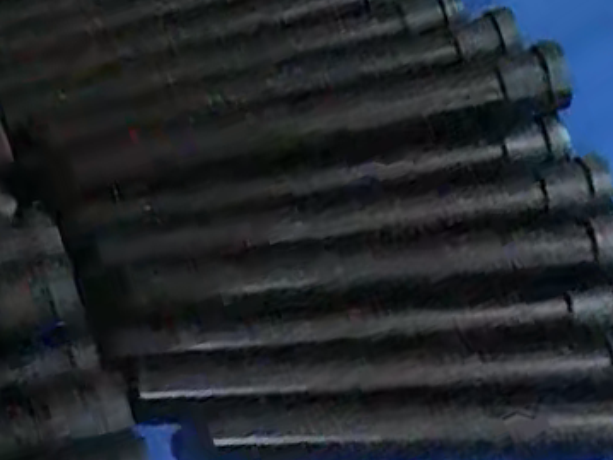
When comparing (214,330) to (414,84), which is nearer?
(214,330)

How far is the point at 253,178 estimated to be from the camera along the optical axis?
0.493 metres

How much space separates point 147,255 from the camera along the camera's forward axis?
1.554 feet

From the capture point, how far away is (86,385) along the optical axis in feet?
1.489

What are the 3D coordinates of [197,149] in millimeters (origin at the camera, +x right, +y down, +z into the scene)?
(-52, -39, 491)

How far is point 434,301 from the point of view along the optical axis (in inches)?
18.93

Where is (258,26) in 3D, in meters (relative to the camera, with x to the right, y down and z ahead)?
(-0.026, -0.108, 0.545)

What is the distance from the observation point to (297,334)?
471 millimetres

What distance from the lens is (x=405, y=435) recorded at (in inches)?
17.80

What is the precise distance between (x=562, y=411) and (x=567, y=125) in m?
0.143

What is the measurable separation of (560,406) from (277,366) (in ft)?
0.417

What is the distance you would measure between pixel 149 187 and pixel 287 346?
0.329 ft

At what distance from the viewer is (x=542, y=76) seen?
1.678 feet

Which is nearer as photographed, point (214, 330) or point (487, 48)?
point (214, 330)

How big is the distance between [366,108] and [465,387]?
144mm

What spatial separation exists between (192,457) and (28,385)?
0.079 metres

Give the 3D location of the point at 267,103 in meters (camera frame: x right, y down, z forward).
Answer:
(-0.019, -0.062, 0.505)

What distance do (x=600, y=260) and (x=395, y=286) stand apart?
0.096 metres

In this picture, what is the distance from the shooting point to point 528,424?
45.3cm

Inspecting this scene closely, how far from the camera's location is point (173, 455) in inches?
17.46
